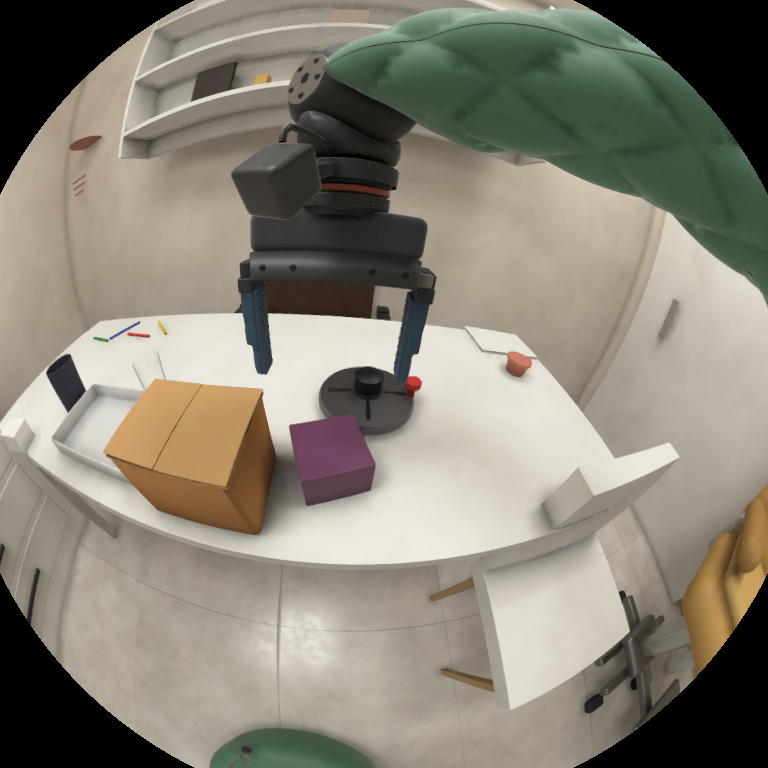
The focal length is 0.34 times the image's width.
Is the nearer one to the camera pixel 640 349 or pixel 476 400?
pixel 476 400

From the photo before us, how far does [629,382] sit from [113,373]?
8.344 feet

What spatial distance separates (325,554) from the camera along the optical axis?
0.249 meters

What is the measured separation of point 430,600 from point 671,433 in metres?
1.653

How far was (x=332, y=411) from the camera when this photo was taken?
0.413m

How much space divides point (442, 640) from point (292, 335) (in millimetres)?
1149

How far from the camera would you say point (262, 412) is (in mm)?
276

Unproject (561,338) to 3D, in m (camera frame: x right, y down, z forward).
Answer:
(1.222, -0.313, 1.468)

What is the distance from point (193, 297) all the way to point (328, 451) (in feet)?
4.649

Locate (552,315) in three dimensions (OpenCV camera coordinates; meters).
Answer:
(1.071, -0.435, 1.360)

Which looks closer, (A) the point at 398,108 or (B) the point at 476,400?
(A) the point at 398,108

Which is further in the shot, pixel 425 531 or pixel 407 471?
pixel 407 471

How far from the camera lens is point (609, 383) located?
140.6 cm

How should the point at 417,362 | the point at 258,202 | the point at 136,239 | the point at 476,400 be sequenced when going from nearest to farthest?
1. the point at 258,202
2. the point at 476,400
3. the point at 417,362
4. the point at 136,239

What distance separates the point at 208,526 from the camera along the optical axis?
0.238 m

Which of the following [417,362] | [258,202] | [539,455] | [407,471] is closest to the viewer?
[258,202]

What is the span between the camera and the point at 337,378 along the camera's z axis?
19.06 inches

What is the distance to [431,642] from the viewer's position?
1.901ft

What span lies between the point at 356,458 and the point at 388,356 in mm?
360

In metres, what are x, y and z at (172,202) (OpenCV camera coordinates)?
(-1.092, -0.938, 0.770)

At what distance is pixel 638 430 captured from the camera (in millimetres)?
1106

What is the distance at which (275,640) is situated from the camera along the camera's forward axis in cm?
51.3

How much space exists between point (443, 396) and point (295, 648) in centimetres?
97.1
